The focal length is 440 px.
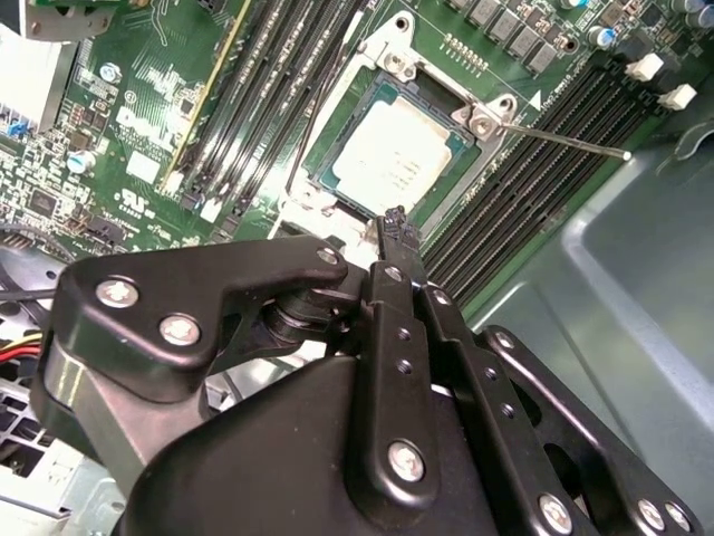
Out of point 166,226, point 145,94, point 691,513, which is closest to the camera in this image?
point 691,513

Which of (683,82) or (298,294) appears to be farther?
(683,82)

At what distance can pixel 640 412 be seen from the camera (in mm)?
142

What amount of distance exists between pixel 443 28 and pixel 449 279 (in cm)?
11.8

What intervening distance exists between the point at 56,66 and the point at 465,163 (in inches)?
6.97

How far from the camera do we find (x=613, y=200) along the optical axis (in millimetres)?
206

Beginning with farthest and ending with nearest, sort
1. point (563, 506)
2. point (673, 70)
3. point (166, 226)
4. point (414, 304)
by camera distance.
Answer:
point (166, 226), point (673, 70), point (414, 304), point (563, 506)

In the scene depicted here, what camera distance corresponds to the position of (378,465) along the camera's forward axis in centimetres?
6.2

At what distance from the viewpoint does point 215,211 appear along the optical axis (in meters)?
0.200

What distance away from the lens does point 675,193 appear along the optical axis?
0.178 m

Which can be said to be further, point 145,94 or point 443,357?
point 145,94

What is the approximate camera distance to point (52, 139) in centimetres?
20.1

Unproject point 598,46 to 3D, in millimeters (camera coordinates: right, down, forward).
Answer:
(97, -87, 174)

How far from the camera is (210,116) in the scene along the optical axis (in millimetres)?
192

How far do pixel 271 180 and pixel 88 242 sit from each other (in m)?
0.105

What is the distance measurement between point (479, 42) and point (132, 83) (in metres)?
0.147

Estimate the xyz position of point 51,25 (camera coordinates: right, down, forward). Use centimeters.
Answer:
(-9.0, -7.1, 12.9)

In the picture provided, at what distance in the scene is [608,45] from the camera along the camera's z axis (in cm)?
17.1

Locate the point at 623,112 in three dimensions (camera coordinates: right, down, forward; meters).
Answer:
(0.116, -0.066, 0.189)

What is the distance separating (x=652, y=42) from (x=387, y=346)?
6.87 inches

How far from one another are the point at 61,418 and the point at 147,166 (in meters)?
0.158

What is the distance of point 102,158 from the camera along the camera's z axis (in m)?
0.205

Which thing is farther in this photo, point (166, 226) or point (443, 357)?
point (166, 226)
